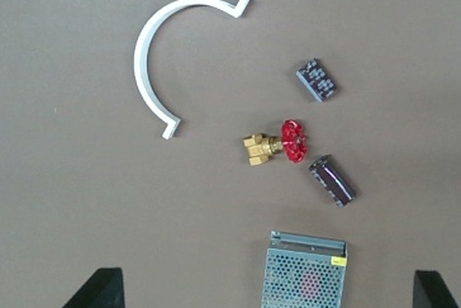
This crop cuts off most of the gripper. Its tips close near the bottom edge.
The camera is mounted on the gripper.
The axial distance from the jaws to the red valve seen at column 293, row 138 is 41.3 centimetres.
